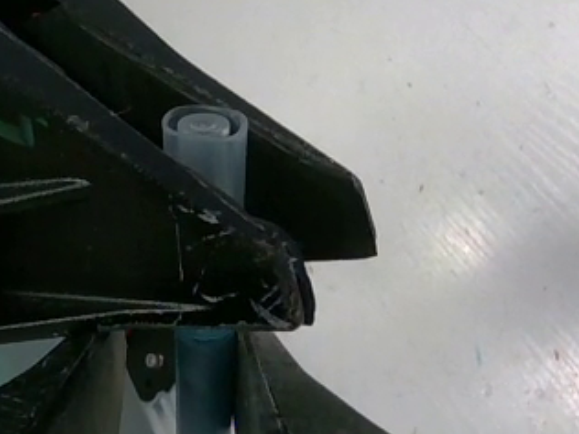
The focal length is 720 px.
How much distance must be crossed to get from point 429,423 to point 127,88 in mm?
292

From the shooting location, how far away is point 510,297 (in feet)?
1.146

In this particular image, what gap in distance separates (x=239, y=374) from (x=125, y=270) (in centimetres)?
2.7

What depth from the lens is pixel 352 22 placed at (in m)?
0.444

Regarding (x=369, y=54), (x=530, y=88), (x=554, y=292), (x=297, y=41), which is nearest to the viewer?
(x=554, y=292)

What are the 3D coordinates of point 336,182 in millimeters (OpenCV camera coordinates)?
(7, -5, 110)

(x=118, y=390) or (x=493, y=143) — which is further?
(x=493, y=143)

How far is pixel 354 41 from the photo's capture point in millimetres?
440

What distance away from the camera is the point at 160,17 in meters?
0.588

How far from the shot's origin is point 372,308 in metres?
0.400

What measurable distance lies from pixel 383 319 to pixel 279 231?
303mm

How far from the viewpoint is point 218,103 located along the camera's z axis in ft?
0.375

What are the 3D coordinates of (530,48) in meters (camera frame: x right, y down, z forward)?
(0.115, -0.081, 0.364)

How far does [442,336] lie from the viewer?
1.210 feet

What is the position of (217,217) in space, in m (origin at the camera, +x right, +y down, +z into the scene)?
(-0.010, 0.000, 0.098)

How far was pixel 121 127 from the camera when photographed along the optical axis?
0.104 metres

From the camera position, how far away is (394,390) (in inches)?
15.01

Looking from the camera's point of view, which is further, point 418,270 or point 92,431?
point 418,270

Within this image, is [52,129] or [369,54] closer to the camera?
[52,129]

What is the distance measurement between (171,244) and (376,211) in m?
0.312

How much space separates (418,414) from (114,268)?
28.8 centimetres

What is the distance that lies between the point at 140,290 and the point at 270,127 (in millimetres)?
33

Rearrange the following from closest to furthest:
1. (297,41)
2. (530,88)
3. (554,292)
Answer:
(554,292)
(530,88)
(297,41)
